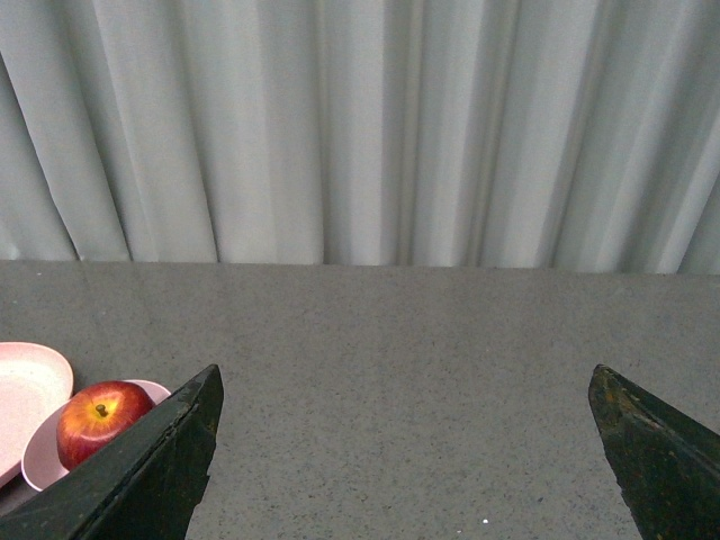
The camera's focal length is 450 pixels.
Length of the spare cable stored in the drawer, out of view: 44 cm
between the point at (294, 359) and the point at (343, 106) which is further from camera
The point at (343, 106)
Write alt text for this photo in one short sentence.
A red apple sits in a pink bowl beside a pale plate on a dark grey speckled surface, with a grey curtain behind.
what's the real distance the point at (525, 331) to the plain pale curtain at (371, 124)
35.2 centimetres
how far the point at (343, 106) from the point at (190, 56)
21.4 centimetres
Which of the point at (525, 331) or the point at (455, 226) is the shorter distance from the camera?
The point at (525, 331)
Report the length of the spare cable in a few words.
44 cm
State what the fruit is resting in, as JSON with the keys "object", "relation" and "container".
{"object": "apple", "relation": "in", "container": "pink bowl"}
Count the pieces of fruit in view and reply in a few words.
One piece of fruit
